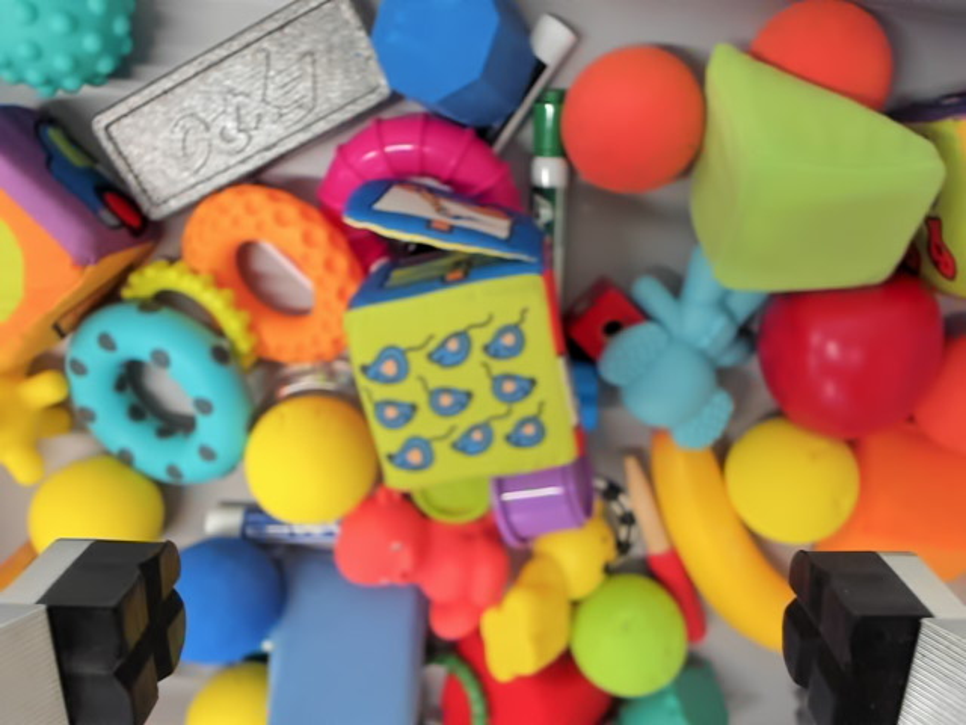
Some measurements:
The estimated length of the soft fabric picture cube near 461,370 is 0.12 meters.
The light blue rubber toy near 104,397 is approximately 0.09 meters in width.
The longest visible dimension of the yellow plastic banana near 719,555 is 0.14 meters.
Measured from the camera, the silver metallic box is 0.33 meters away.
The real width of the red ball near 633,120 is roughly 0.06 meters.
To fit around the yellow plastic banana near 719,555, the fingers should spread 0.04 meters.
